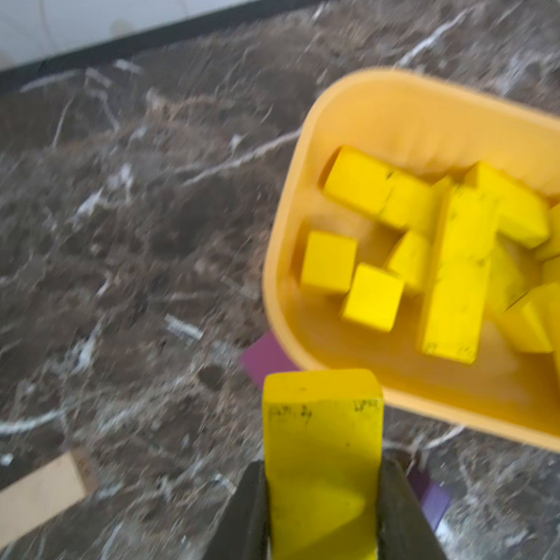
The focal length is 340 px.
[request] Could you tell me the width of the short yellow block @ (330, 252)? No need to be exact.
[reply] Something like 29 millimeters.
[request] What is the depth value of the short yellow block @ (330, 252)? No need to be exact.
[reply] It's about 200 millimeters away.
